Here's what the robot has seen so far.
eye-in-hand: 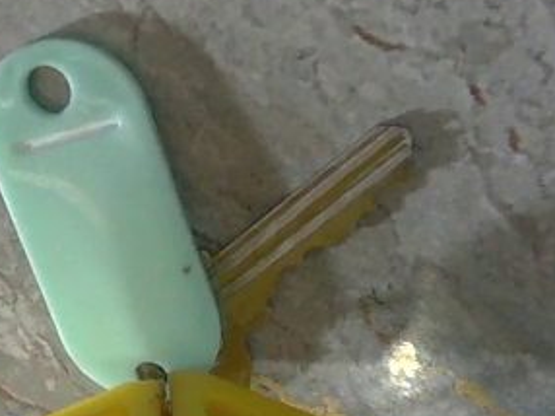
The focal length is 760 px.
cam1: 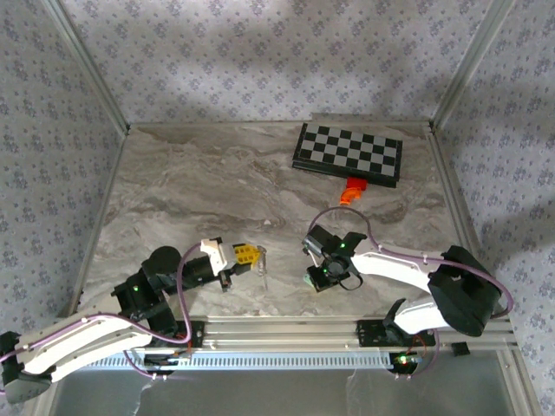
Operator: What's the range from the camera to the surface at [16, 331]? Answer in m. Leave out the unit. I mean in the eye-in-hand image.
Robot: 0.105
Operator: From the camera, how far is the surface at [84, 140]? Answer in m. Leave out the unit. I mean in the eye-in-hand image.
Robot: 0.088
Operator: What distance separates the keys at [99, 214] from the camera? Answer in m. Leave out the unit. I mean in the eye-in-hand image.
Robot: 0.091
